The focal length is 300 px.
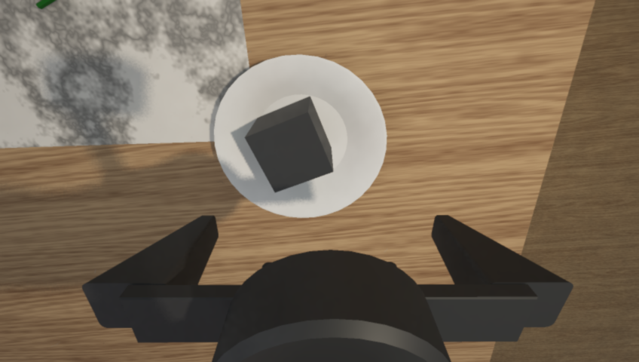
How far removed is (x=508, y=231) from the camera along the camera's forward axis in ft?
1.116

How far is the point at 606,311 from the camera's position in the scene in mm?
1390

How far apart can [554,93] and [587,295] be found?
62.00 inches

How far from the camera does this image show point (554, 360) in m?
1.569

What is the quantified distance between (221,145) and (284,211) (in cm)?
8.9

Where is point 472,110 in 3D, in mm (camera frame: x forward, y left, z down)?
(274, -141, -65)

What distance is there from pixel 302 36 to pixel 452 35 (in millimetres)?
123

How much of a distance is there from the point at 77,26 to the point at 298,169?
0.700 ft

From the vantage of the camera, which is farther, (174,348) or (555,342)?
(555,342)

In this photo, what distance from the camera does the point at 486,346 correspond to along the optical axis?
440mm

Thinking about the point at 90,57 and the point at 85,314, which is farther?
the point at 85,314

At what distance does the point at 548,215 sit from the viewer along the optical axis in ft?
3.722

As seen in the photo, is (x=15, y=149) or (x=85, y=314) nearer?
(x=15, y=149)

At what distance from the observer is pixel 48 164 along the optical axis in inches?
11.87

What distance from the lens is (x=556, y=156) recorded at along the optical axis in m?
1.020

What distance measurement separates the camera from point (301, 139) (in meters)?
0.227

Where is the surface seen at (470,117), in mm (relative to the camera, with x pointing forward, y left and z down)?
(277, -140, -59)
